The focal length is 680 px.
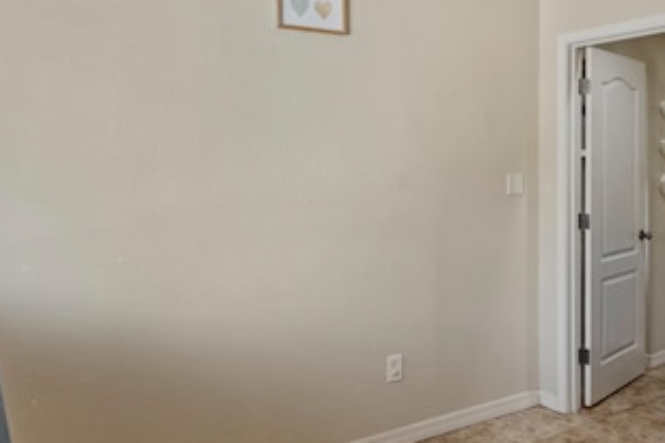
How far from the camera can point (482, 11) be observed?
3.34 meters

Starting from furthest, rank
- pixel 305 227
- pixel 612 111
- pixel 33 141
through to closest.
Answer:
pixel 612 111 → pixel 305 227 → pixel 33 141

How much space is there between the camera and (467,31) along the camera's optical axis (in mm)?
3302

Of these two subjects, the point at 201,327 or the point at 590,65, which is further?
the point at 590,65

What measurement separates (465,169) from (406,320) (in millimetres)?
800

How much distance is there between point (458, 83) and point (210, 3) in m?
1.21

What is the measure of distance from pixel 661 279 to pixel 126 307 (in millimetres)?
3311

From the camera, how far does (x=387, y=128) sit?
10.2ft

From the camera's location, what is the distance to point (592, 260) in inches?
137

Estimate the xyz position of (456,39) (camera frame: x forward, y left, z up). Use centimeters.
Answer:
(328, -61, 88)

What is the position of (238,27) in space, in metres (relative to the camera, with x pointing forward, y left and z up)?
(2.80, 0.34, 0.76)

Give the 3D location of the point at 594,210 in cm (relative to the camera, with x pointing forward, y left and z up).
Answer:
(347, -142, 6)

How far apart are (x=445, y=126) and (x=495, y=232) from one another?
619mm

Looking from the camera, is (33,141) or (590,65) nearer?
(33,141)

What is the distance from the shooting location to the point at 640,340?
156 inches

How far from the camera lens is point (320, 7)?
294cm

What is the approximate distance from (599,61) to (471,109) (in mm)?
776

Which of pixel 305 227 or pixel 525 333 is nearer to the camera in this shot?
pixel 305 227

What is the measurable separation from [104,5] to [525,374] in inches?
104

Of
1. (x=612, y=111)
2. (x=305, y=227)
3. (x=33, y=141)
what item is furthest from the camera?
(x=612, y=111)

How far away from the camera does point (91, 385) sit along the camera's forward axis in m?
2.63

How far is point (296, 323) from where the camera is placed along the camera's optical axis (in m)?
2.97

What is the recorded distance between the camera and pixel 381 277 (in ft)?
10.3
